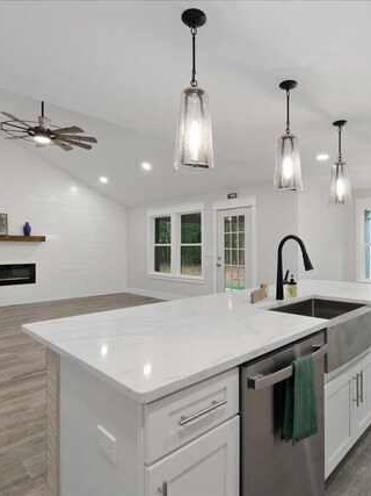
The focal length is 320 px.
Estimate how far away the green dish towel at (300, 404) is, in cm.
130.1
